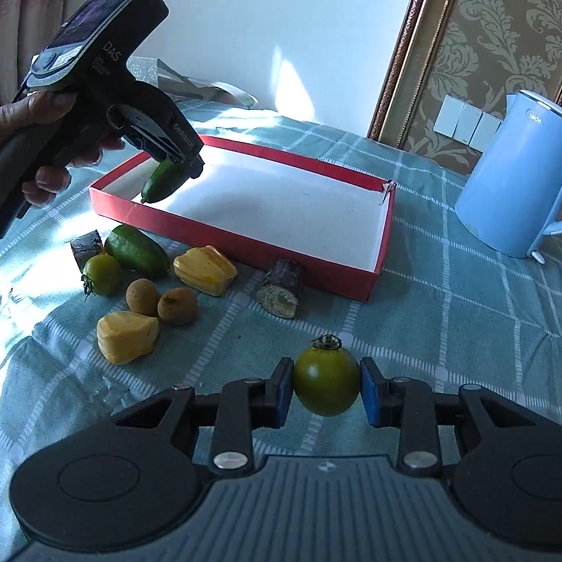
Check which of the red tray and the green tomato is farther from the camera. Farther: the red tray
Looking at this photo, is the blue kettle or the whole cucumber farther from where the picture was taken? Farther: the blue kettle
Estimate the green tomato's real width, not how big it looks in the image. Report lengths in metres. That'd be about 0.030 meters.
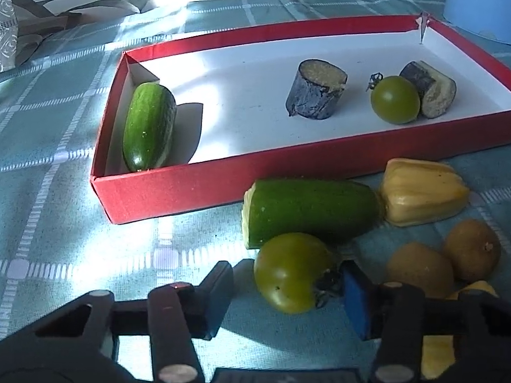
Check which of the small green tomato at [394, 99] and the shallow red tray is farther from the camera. Farther: the small green tomato
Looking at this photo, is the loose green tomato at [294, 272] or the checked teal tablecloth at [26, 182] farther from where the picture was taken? Farther: the checked teal tablecloth
